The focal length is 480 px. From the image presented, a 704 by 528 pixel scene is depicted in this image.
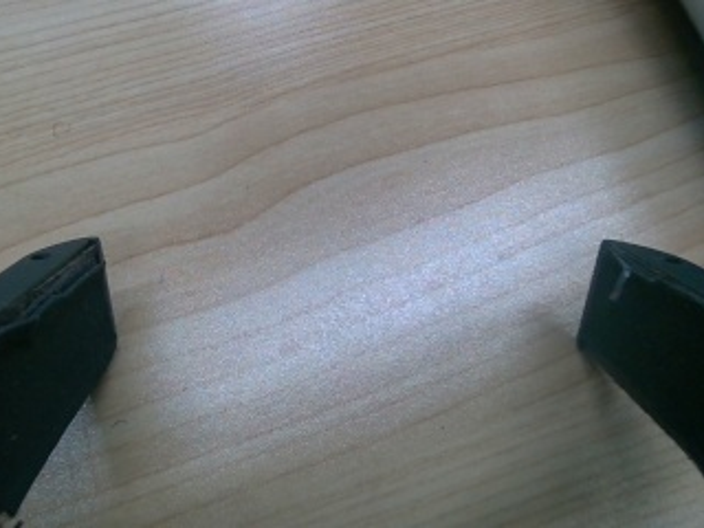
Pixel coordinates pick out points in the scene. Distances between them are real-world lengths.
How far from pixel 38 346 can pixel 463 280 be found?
0.269 ft

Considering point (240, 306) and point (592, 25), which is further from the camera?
point (592, 25)

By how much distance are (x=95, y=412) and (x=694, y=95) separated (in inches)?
6.49

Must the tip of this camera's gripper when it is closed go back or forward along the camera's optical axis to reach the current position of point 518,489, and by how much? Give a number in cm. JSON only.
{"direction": "back", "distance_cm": 1.8}

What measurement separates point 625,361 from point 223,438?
0.233 ft

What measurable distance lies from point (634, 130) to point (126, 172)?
127 mm

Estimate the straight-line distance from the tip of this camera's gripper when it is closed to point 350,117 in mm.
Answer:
40

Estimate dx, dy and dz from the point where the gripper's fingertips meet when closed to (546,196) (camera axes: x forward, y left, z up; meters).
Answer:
(0.005, -0.045, 0.018)

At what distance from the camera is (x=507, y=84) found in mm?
129

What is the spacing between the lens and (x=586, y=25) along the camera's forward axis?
140 millimetres

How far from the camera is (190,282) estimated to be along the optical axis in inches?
4.04

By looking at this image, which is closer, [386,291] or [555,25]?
[386,291]

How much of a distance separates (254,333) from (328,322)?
0.016 metres

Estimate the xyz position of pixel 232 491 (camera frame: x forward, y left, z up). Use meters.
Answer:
(0.088, 0.023, -0.043)

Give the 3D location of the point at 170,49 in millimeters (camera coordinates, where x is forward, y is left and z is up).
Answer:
(125, 49, 58)

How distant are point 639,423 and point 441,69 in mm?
96

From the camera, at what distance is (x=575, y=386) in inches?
4.00

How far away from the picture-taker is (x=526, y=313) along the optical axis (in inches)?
4.19

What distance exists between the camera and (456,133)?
12.2 centimetres

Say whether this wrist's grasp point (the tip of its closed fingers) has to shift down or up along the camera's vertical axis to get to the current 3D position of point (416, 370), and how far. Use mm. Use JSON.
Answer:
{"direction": "down", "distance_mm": 20}

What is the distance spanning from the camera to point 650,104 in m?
0.130

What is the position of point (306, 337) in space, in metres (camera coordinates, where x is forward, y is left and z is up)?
(0.101, 0.010, -0.016)

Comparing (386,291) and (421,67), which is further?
(421,67)

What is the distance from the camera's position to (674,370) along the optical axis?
0.066 meters

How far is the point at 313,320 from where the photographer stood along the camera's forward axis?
0.102 m

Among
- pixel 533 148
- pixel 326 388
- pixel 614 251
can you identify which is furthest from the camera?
pixel 533 148

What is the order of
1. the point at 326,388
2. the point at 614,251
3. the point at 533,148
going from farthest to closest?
the point at 533,148
the point at 326,388
the point at 614,251
